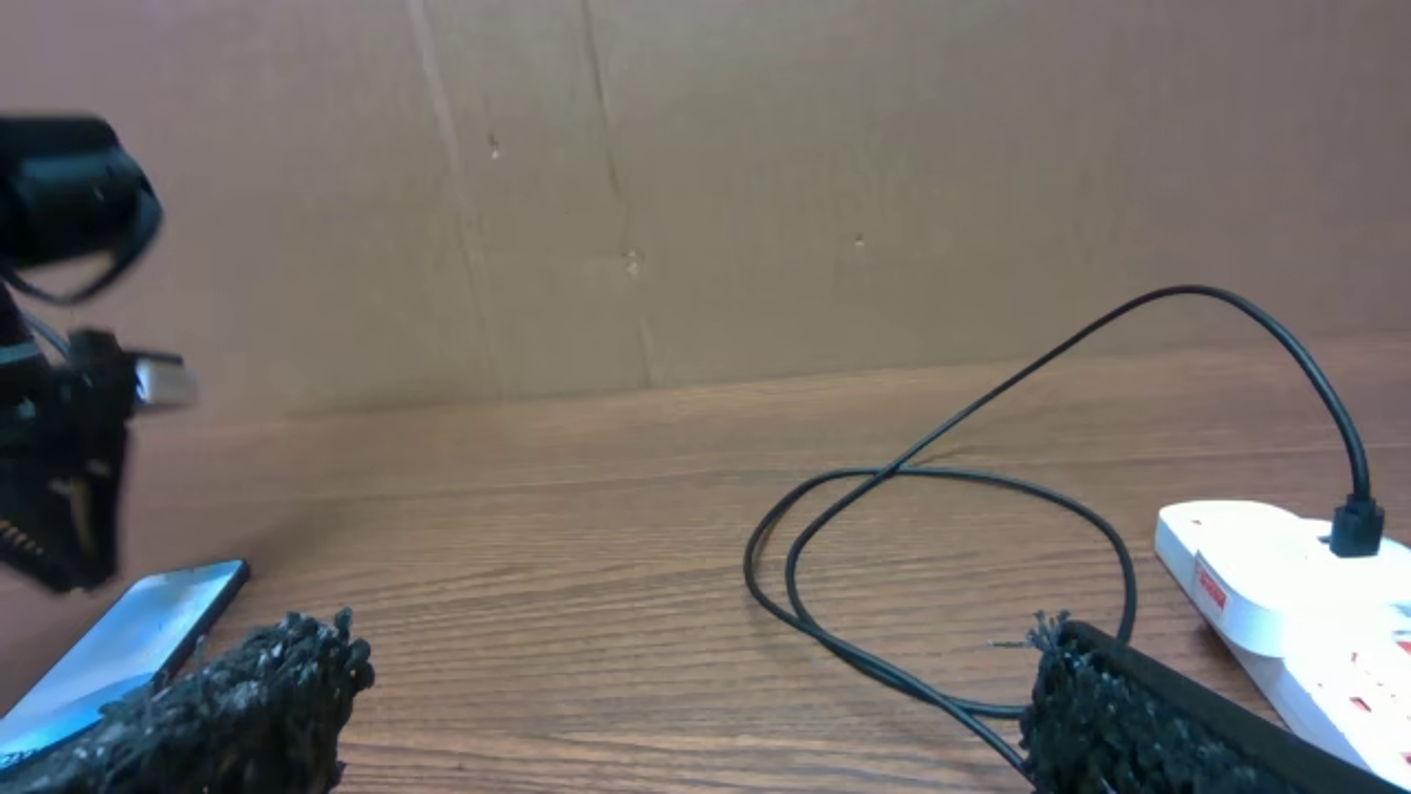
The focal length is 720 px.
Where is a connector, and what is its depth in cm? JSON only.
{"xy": [1359, 519], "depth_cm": 26.1}
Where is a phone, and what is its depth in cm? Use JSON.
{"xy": [135, 647], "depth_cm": 39.6}
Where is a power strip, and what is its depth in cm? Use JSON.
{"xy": [1306, 607], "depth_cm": 25.7}
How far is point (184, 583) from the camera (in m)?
0.45
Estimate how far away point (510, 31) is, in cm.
54.9
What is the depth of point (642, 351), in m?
0.64
